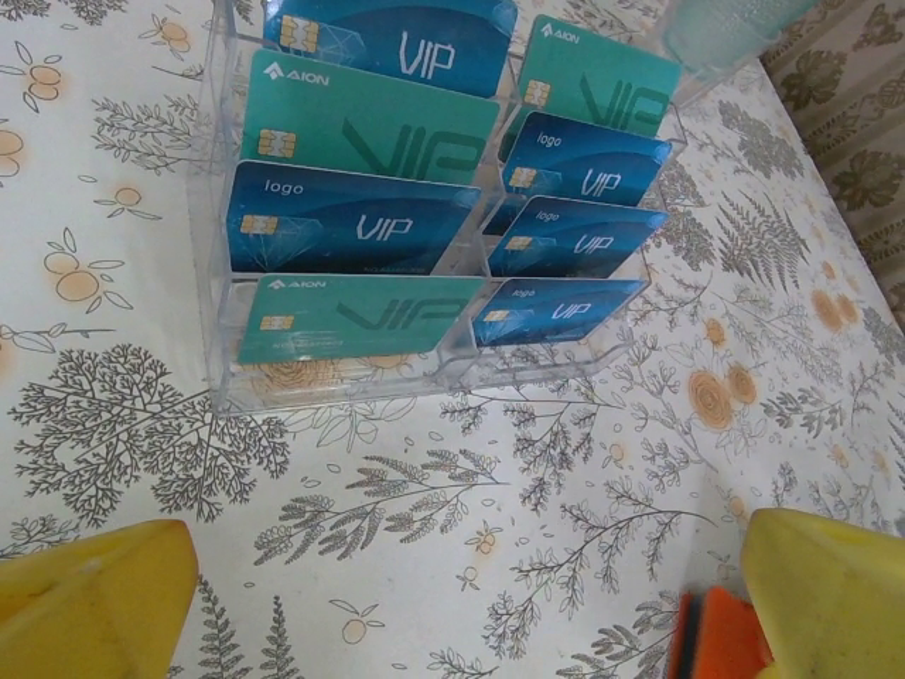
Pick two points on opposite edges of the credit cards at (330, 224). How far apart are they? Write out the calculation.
Real span ≈ 8.4 cm
Edge pixels: (228, 216), (455, 235)
Span in pixels = sqrt((455 - 228)^2 + (235 - 216)^2) = 228 px
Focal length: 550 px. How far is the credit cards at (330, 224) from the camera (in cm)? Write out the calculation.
Depth = focal length * real span / span in pixels = 550 * 8.4 / 228 = 20.3 cm
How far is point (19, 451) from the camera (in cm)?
16.7
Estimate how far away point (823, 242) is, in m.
0.530
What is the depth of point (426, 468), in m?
0.233
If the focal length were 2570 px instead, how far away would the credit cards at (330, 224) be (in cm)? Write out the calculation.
Depth = focal length * real span / span in pixels = 2570 * 8.4 / 228 = 94.7 cm
